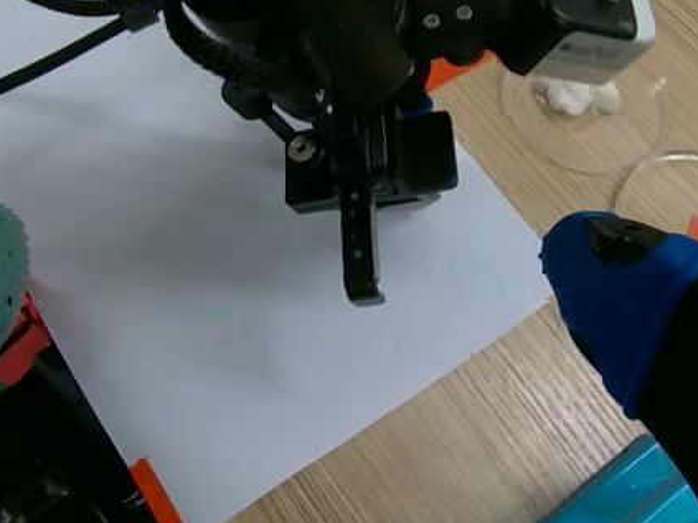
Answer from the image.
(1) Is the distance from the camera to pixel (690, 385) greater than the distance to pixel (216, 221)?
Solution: No.
